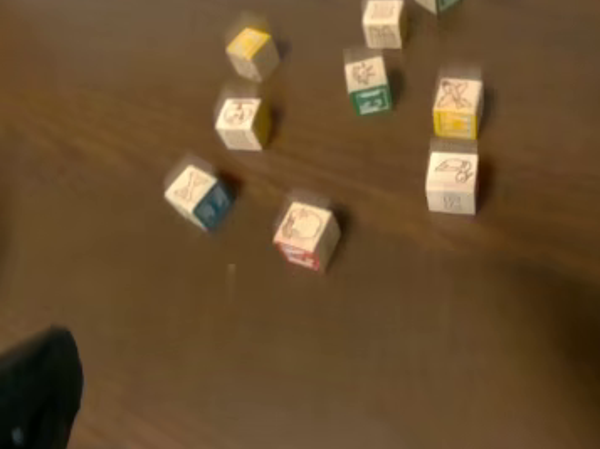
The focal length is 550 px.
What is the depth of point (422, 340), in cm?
31.6
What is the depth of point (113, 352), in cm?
35.7
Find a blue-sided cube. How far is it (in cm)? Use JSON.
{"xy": [195, 194], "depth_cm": 37.8}
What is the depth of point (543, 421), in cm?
27.9
